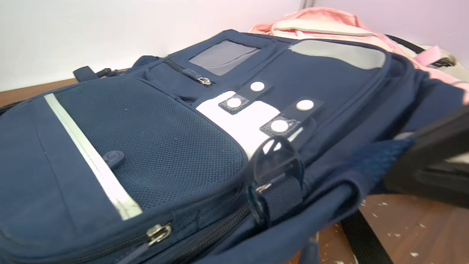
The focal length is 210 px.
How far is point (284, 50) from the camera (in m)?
0.25
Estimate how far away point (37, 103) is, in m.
0.21
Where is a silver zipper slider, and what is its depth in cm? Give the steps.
Location: (159, 231)
Edge pixels: (149, 237), (170, 227)
Apparent size = sqrt((170 - 149)^2 + (237 - 227)^2) = 23 px
Real size ≈ 1.1 cm
Depth = focal length * real size / apparent size = 210 * 1.1 / 23 = 10.0 cm
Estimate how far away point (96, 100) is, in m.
0.20
